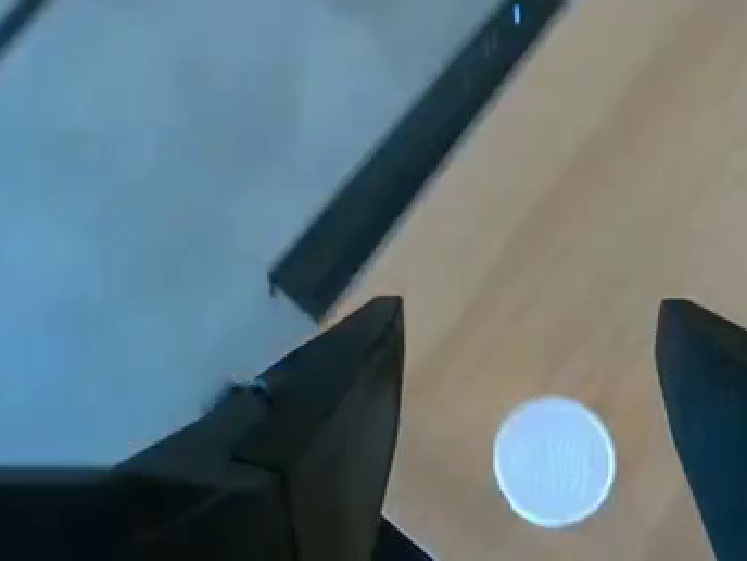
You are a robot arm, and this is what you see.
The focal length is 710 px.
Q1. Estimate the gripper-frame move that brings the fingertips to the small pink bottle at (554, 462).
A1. 0.6 cm right; 5.0 cm down; 3.1 cm forward

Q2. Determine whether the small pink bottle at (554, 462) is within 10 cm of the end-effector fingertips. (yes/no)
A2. yes

